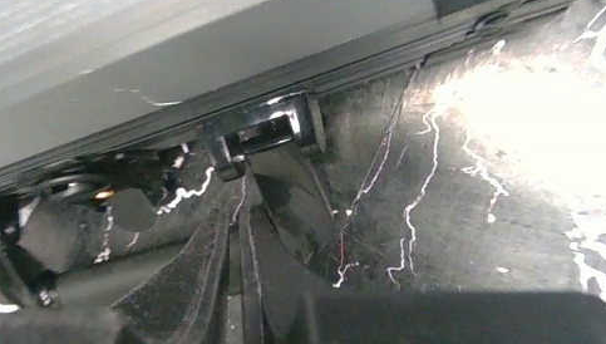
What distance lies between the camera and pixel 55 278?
0.21 m

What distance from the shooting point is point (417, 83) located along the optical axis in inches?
7.69

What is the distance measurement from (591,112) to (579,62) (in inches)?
0.66

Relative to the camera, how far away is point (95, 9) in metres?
0.11

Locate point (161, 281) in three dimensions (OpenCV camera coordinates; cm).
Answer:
(-2.4, 1.9, 9.2)

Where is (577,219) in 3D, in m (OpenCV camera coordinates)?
(0.089, 0.015, 0.189)

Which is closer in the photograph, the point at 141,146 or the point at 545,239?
the point at 141,146

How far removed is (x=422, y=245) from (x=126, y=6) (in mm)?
134

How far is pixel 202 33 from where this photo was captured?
10.5 centimetres

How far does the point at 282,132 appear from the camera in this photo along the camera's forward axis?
0.16 meters

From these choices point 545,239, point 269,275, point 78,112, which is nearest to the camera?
point 269,275

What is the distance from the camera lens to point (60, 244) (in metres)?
0.23

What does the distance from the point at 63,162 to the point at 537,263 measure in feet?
0.51

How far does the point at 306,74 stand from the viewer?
0.13 metres

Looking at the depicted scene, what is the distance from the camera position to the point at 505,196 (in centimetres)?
19.2

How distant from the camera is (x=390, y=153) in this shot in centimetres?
19.9

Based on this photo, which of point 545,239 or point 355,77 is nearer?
point 355,77

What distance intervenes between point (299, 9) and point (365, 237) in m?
0.12

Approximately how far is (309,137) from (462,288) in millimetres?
81

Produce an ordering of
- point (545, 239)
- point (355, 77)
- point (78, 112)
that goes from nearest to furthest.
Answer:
point (78, 112), point (355, 77), point (545, 239)

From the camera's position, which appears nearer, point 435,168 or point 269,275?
point 269,275

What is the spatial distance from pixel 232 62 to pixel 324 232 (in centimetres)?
9.1

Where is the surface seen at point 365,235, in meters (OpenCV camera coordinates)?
(0.022, 0.023, 0.202)
